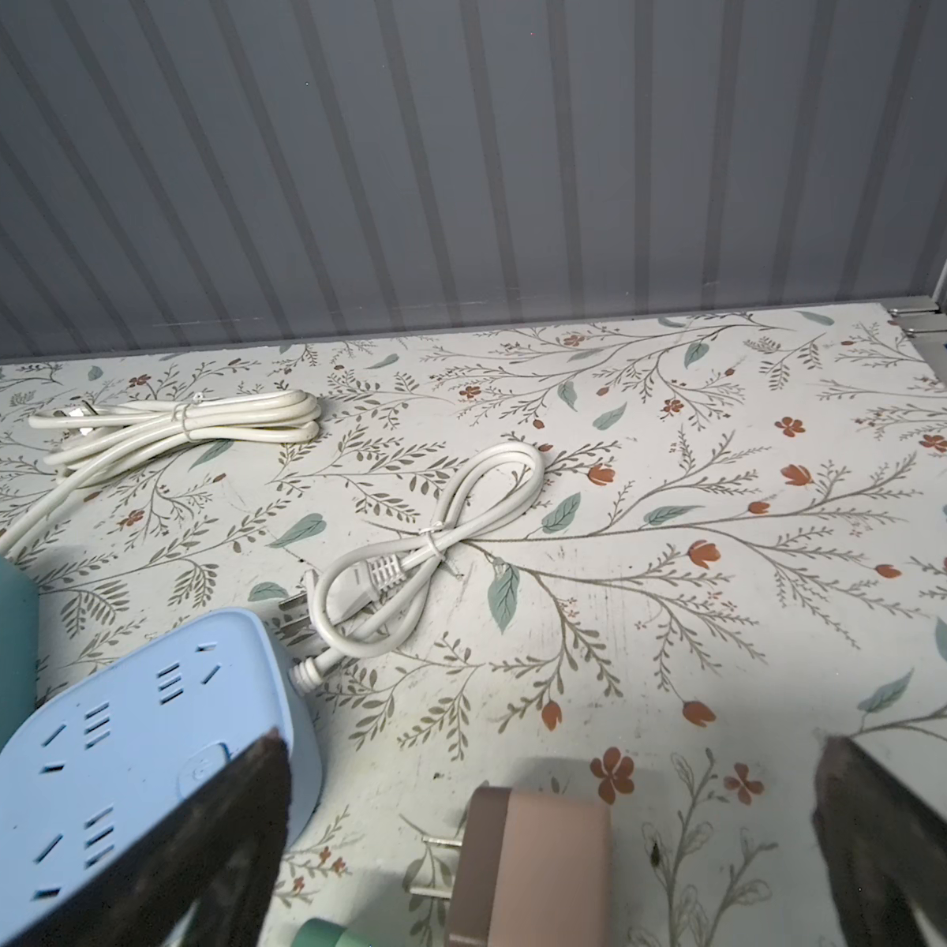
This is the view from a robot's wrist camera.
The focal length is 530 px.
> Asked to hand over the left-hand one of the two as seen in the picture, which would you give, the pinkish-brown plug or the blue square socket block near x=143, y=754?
the blue square socket block
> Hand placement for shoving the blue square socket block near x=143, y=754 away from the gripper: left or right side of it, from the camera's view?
right
